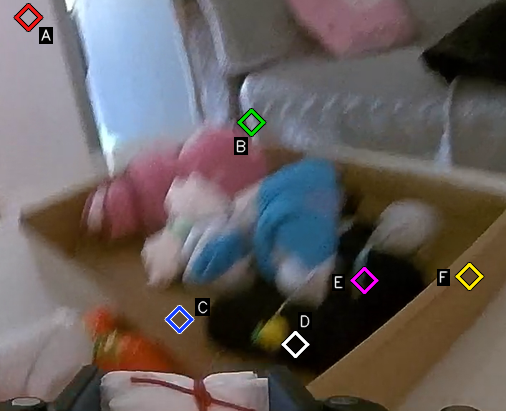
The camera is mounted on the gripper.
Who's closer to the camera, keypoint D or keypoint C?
keypoint D

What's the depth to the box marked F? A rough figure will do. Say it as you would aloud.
two hundred sixty millimetres

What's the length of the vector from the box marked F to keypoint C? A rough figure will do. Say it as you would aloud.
one hundred seventy-six millimetres

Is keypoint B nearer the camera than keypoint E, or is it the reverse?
keypoint E

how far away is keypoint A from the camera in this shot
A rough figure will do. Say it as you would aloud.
one thousand five hundred thirty-eight millimetres

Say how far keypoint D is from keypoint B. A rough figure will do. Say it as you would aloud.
one thousand two hundred seventy-six millimetres

